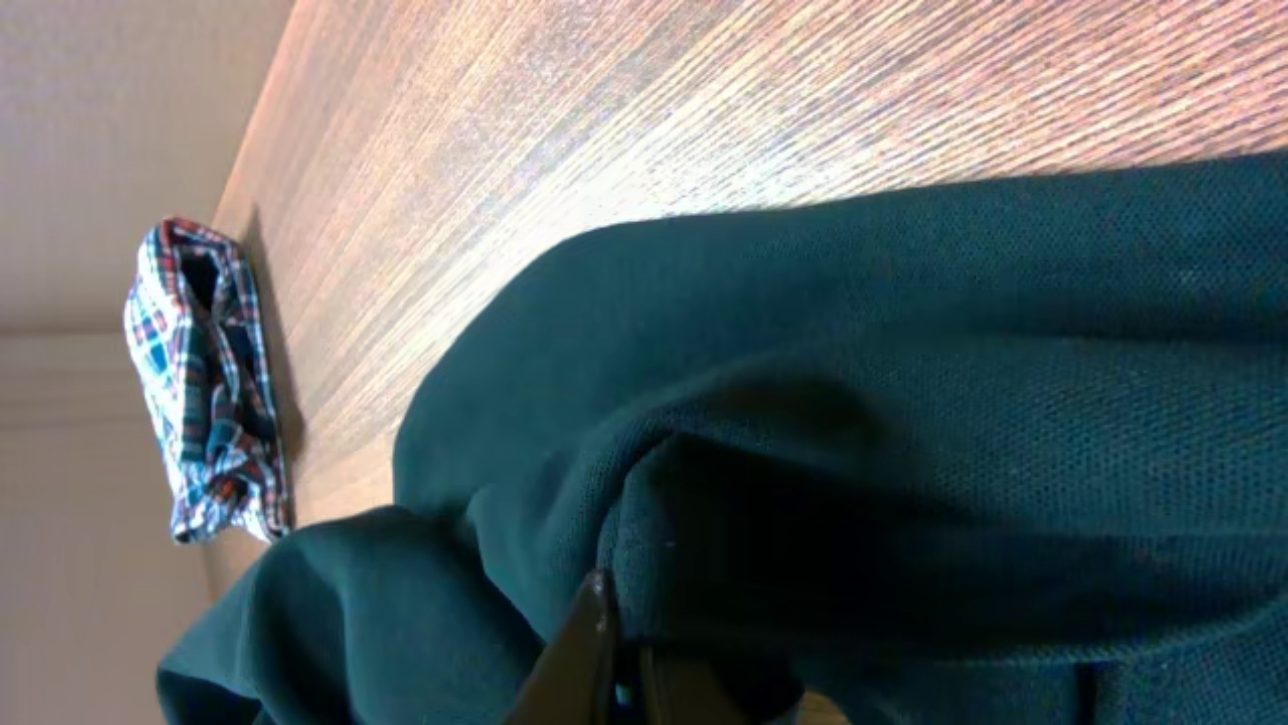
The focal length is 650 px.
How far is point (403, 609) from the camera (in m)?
0.17
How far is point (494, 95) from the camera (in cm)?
25.0
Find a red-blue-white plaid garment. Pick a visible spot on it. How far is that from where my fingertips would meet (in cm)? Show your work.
Where the fingertips would meet: at (635, 601), depth ≈ 9.5 cm
Red-blue-white plaid garment: at (194, 331), depth ≈ 46.5 cm
Ahead = object depth − fingertip depth = 46.5 − 9.5 = 37.0 cm
Right of the fingertips ≈ -31.8 cm
Down from the fingertips ≈ -5.6 cm
Straight-line distance = √(ahead² + right² + down²) = √(37.0² + (-31.8)² + (-5.6)²) = 49.1 cm
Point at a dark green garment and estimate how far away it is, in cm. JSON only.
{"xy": [892, 415], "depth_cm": 11.4}
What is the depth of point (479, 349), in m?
0.23
